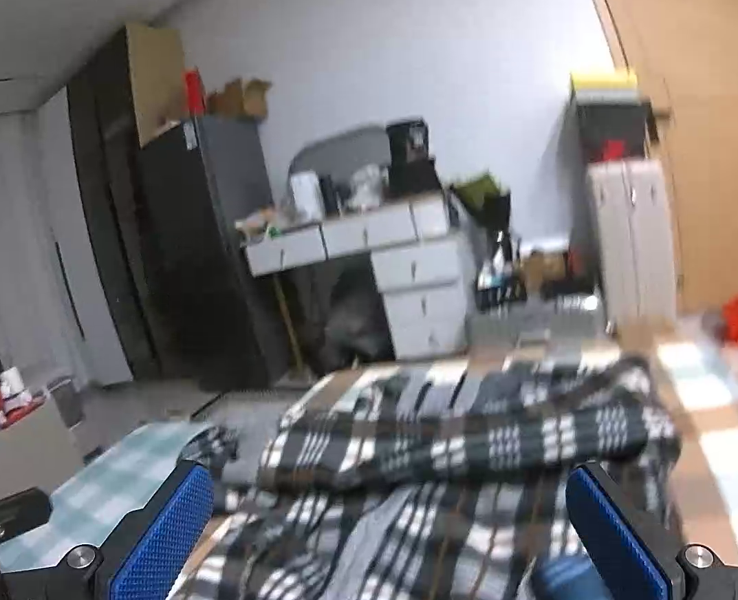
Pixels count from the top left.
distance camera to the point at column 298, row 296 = 7 ft
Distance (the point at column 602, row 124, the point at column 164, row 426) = 5 ft
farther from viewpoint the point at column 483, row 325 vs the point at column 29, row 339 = the point at column 29, row 339
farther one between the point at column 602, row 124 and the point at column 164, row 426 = the point at column 602, row 124
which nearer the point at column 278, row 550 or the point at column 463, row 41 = the point at column 278, row 550
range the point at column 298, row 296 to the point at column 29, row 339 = 6 ft
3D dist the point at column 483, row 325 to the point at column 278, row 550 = 3 ft
